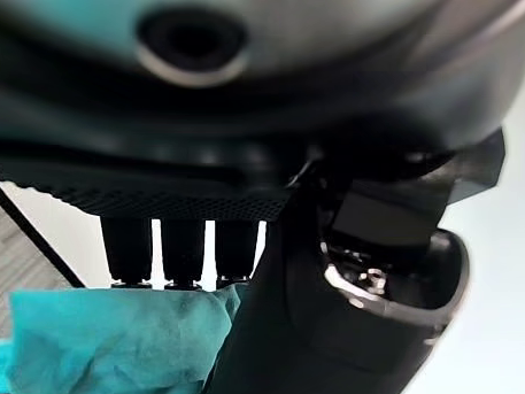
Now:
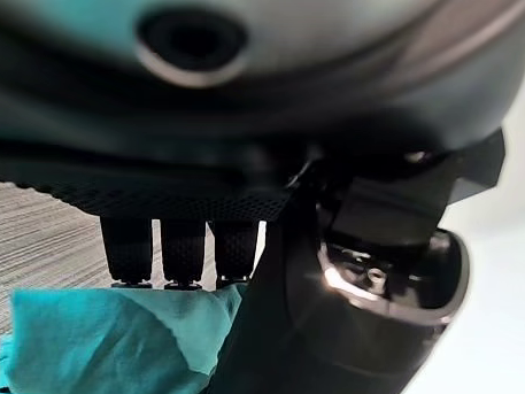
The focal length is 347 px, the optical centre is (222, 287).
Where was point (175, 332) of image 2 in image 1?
moved
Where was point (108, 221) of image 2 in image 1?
on the gripper
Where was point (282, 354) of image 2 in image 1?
on the gripper
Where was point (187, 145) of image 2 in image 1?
on the gripper
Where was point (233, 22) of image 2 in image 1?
on the gripper
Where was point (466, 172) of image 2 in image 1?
on the gripper
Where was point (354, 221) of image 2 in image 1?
on the gripper
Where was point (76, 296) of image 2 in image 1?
moved
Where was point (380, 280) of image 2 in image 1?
on the gripper
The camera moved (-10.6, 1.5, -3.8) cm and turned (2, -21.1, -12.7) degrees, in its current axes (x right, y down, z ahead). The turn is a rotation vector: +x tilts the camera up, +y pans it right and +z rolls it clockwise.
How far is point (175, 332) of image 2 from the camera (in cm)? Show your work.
Match in image 1: it moved, so can't triangulate
Depth by eye ≈ 11.0 cm
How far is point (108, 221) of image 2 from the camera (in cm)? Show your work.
Match in image 1: it moves with the camera, so can't triangulate
Depth by eye ≈ 11.7 cm
